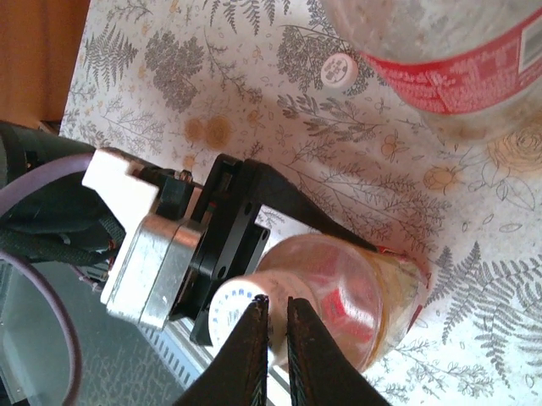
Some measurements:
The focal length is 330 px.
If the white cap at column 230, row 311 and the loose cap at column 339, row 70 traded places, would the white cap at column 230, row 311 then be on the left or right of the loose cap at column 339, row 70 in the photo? Right
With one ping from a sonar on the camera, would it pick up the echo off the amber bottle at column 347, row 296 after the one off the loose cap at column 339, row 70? No
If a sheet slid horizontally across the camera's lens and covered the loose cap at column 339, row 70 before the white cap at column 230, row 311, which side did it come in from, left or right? Right
